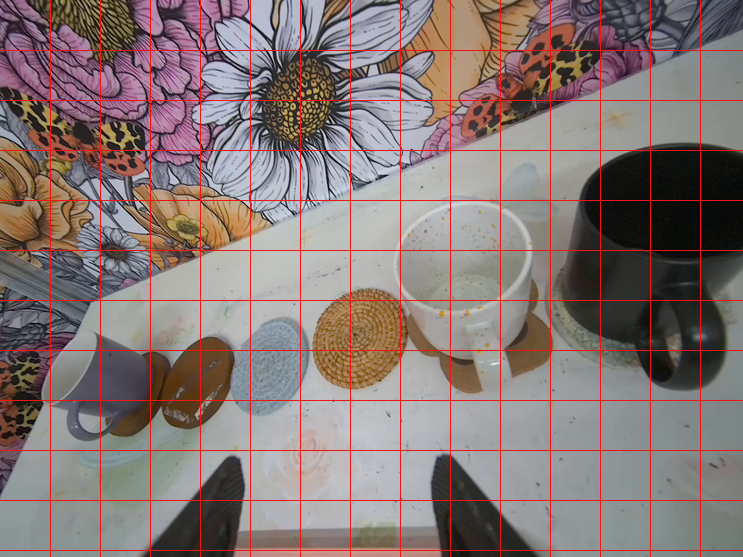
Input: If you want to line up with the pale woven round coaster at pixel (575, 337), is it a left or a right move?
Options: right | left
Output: right
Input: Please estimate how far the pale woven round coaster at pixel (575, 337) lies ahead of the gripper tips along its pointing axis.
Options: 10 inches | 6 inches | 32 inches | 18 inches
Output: 6 inches
